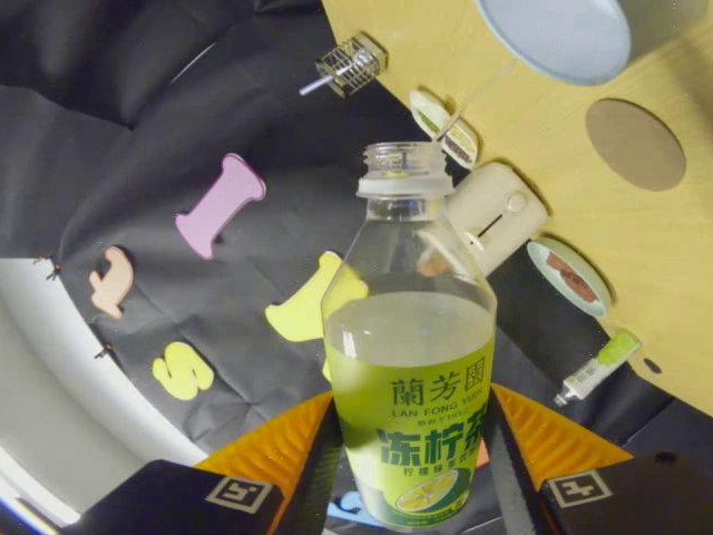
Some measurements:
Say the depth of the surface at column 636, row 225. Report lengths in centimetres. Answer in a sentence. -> The depth of the surface at column 636, row 225 is 34.5 cm.
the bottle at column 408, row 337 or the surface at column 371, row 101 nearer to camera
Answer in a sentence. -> Of the surface at column 371, row 101 and the bottle at column 408, row 337, the one nearer the lens is the bottle at column 408, row 337.
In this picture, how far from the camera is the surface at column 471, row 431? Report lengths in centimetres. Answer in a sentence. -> Relative to the camera, the surface at column 471, row 431 sits at a depth of 11.6 cm.
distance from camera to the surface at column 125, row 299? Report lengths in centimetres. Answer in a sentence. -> Measured from the camera, the surface at column 125, row 299 is 97.7 cm away.
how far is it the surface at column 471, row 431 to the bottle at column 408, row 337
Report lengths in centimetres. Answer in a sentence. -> The distance from the surface at column 471, row 431 to the bottle at column 408, row 337 is 5.6 cm.
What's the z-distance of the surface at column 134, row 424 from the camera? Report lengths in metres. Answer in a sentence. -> The camera is separated from the surface at column 134, row 424 by 1.313 m.
